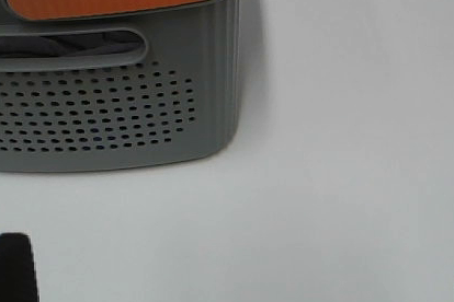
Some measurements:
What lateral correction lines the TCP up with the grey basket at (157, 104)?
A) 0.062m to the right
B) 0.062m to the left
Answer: B
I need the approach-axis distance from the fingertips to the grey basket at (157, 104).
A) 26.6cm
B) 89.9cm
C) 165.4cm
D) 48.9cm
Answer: A
